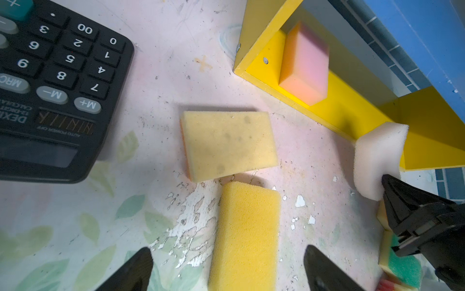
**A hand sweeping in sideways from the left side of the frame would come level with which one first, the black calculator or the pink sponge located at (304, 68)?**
the black calculator

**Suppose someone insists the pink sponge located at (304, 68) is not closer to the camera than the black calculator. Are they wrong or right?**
right

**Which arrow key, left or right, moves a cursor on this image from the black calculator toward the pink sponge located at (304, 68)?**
right

